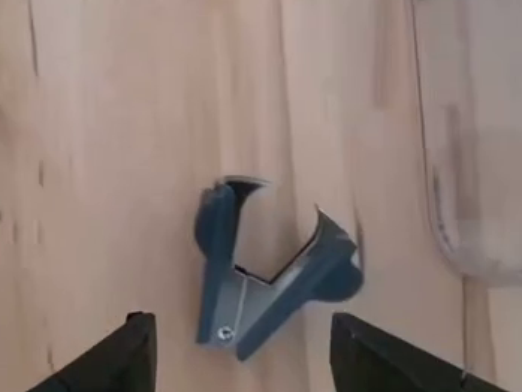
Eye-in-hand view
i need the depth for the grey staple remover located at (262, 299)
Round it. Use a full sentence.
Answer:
The grey staple remover located at (262, 299) is at a depth of 15 centimetres.
